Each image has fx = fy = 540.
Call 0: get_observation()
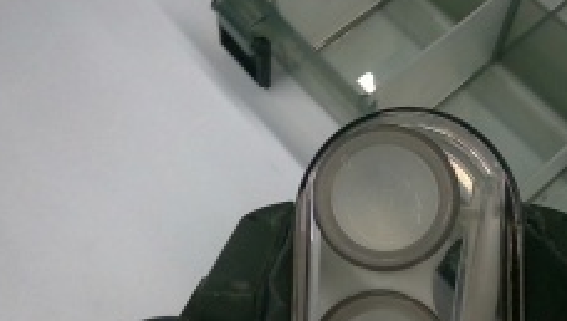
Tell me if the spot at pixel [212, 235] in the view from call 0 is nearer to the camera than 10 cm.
No.

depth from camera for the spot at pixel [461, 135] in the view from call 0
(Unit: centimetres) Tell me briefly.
Approximately 8.2 cm.

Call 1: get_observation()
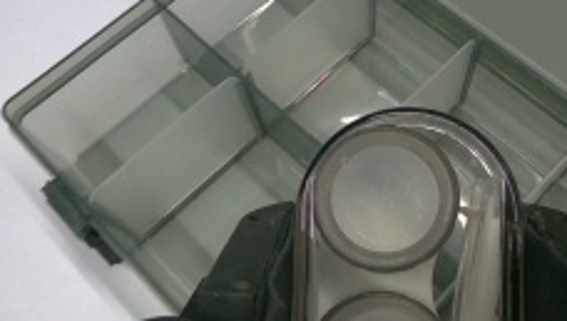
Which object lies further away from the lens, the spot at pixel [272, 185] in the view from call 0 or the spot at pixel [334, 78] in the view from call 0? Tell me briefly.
The spot at pixel [272, 185] in the view from call 0.

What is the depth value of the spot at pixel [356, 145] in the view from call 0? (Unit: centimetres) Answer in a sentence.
I'd say 8.4 cm.

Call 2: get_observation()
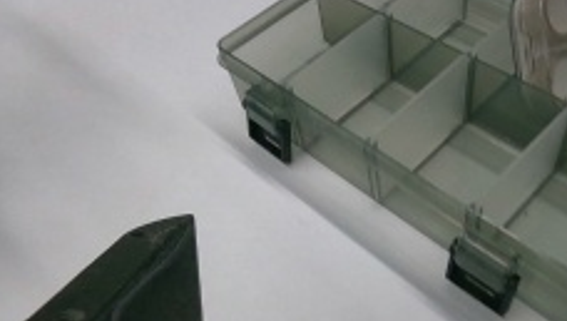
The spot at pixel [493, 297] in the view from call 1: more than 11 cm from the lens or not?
No.

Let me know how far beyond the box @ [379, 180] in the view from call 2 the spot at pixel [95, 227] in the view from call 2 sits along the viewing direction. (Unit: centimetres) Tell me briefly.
3.9 cm more distance.

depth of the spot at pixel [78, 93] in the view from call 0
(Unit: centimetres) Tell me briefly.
22.3 cm from the camera.

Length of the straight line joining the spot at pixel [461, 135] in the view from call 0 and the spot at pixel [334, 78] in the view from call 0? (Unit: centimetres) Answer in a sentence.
It comes to 8.7 cm.

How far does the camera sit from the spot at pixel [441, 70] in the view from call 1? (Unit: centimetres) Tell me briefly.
17.3 cm or so.

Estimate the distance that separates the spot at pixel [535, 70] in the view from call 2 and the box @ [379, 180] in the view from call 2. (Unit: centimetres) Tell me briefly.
8.8 cm

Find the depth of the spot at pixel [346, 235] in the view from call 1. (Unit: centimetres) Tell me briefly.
About 8.1 cm from the camera.

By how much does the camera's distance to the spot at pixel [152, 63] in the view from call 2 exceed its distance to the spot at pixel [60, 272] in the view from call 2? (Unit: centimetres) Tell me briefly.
Roughly 8.4 cm.

